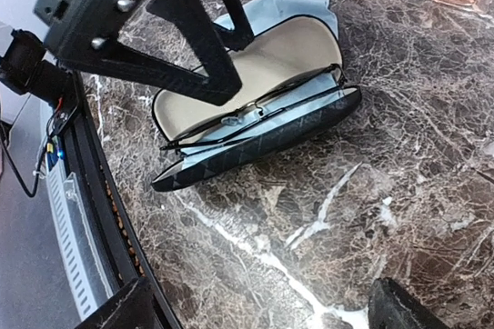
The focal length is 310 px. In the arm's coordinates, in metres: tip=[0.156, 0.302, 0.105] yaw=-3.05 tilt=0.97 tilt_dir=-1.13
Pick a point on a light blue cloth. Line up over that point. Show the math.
Light blue cloth: at (275, 6)
Spot straight below the gripper: (333, 286)
Offset right in the picture: about -0.028 m
Offset up in the picture: about 0.240 m
Picture right, in the arm's axes = (cos(yaw), sin(yaw)) = (cos(-3.05), sin(-3.05)) = (-0.996, -0.091)
Picture up, in the arm's axes = (-sin(yaw), cos(yaw)) = (0.091, -0.996)
Move = offset right * picture right + offset up * picture up = -0.028 * (-0.996, -0.091) + 0.240 * (0.091, -0.996) = (0.050, -0.236) m
Goal = tip + move = (0.156, 0.302) + (0.050, -0.236) = (0.206, 0.066) m
Length of the move = sqrt(0.050^2 + (-0.236)^2) = 0.241 m
Already lined up (within 0.02 m)? 0.241 >= 0.02, so no
